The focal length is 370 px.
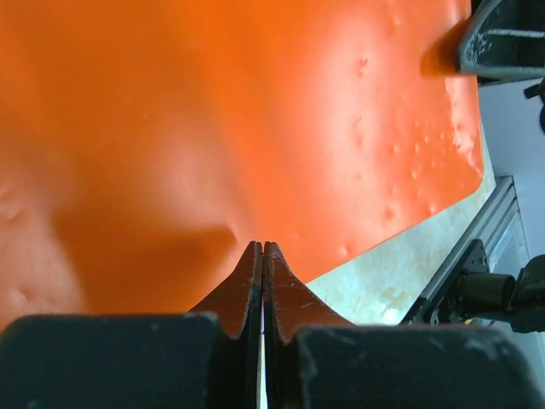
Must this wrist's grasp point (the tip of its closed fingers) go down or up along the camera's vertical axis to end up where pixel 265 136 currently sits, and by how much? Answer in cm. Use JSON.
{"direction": "up", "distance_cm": 5.0}

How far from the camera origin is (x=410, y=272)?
45.2cm

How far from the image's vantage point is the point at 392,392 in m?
0.030

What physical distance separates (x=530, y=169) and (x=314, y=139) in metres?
0.688

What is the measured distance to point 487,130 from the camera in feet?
2.311

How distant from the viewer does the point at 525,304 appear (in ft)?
1.442

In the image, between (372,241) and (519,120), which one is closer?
(372,241)

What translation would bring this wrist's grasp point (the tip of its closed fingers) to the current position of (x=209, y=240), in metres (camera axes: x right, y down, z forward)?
(-0.022, -0.004, 0.003)

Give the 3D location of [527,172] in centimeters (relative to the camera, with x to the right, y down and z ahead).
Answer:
(47.8, -6.0, 69.6)

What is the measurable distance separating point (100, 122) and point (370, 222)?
0.140 m

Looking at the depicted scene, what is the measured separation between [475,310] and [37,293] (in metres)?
0.516

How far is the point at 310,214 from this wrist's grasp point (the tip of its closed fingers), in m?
0.040

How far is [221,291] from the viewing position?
0.095m

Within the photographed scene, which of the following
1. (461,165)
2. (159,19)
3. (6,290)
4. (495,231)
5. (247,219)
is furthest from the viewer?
(495,231)

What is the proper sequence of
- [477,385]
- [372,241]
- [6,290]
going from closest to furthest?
[477,385] → [6,290] → [372,241]

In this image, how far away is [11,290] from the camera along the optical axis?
0.116 m

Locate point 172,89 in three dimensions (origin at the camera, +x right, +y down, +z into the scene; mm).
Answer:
(-39, -45, 142)

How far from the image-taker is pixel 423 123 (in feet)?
0.703

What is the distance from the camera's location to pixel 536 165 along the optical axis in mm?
682

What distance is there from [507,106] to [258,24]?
672mm

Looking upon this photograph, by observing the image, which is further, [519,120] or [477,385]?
[519,120]

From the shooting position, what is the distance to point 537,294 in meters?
0.427

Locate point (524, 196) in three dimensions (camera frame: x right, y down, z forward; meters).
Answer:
(0.487, -0.016, 0.719)

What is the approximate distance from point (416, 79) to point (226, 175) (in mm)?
127

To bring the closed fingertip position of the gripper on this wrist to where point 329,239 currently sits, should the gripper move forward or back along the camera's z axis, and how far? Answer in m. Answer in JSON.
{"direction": "forward", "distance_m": 0.036}

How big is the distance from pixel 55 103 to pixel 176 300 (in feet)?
0.274
